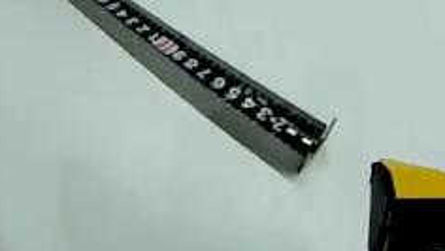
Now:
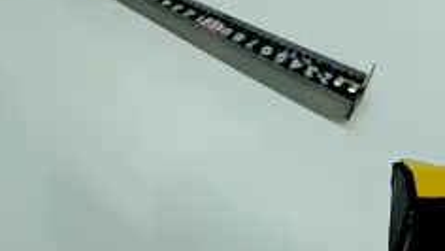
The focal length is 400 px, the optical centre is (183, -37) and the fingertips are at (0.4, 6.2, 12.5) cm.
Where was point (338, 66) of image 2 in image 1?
[295, 112]
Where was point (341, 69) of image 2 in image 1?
[299, 115]
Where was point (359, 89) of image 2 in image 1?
[315, 142]
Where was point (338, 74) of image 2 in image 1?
[294, 121]
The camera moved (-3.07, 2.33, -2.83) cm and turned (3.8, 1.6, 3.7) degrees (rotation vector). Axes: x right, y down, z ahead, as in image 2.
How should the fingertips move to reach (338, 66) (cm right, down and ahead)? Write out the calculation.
Match in image 1: (295, 112)
Lens distortion: significant, but it mostly cancels in the depth
Corrected for the turn = (295, 112) rotated by (-3.8, -1.6, -3.7) degrees = (296, 134)
Parallax in y = 134 - 66 = 68 px
Pixels from centre = 134 - (-37) = 171 px
Depth = (focal length * move down - pixels from centre * move ahead) / parallax = (400 * 2.33 - 171 * (-2.83)) / 68 = (932 - (-483.93)) / 68 = 1415.93 / 68 = 20.8 cm
Right of the camera ~ 8.7 cm
Down from the camera ~ 5.8 cm
Offset = (right, down, depth) - fingertips = (8.7, 5.8, 20.8) - (0.4, 6.2, 12.5) = (8.3, -0.4, 8.3) cm
Would closing now pinch that exact spot? no
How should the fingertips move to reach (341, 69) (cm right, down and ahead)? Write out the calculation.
Match in image 1: (299, 115)
Lens distortion: significant, but it mostly cancels in the depth
Corrected for the turn = (299, 115) rotated by (-3.8, -1.6, -3.7) degrees = (301, 137)
Parallax in y = 137 - 69 = 68 px
Pixels from centre = 137 - (-37) = 174 px
Depth = (focal length * move down - pixels from centre * move ahead) / parallax = (400 * 2.33 - 174 * (-2.83)) / 68 = (932 - (-492.42)) / 68 = 1424.42 / 68 = 20.9 cm
Right of the camera ~ 9.0 cm
Down from the camera ~ 6.0 cm
Offset = (right, down, depth) - fingertips = (9.0, 6.0, 20.9) - (0.4, 6.2, 12.5) = (8.6, -0.2, 8.4) cm
Would closing now pinch that exact spot? no
